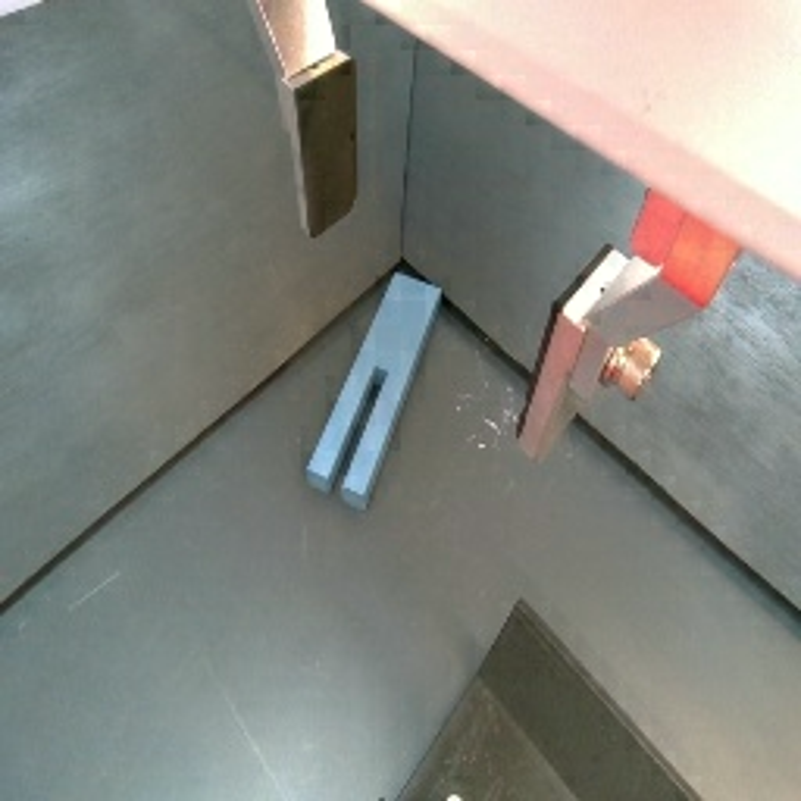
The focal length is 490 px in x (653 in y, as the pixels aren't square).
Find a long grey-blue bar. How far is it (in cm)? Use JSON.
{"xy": [395, 333], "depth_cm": 36.2}
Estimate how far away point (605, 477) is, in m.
0.325
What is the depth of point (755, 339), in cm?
28.7
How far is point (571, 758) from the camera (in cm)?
23.6
